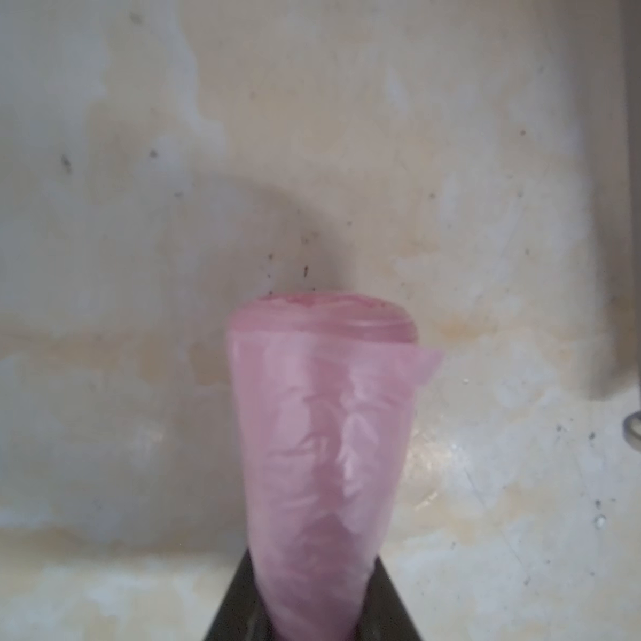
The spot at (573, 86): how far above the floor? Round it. It's 0 centimeters up.
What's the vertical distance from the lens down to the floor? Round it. It's 9 centimeters up.
